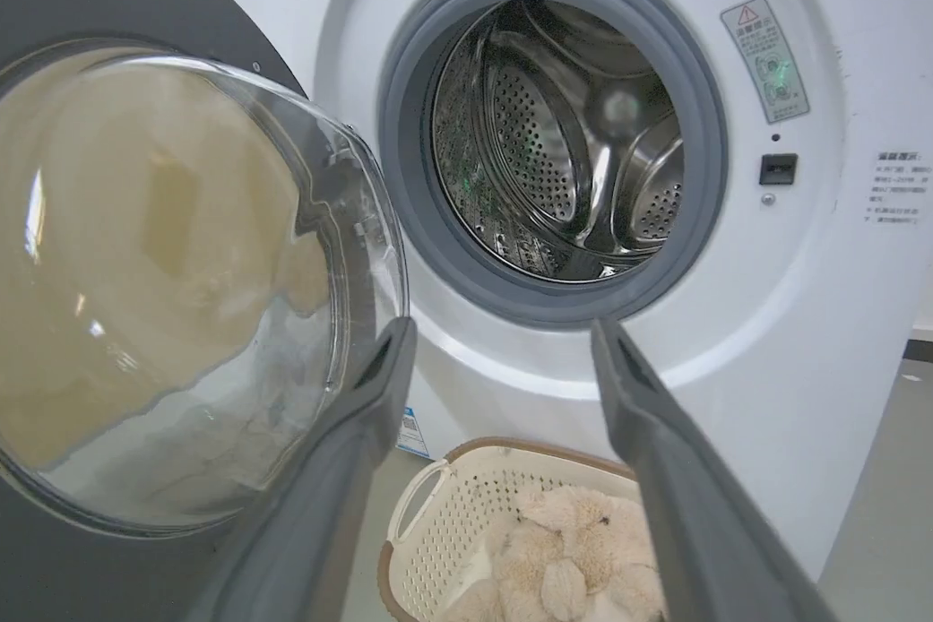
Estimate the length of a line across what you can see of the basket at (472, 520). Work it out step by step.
Physical size ≈ 25.9 cm
Edge pixels: (377, 581), (580, 453)
Size in the image = sqrt((580 - 377)^2 + (581 - 453)^2) = 240 px
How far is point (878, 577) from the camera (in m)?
0.481
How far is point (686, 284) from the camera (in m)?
0.382
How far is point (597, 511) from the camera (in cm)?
45.5
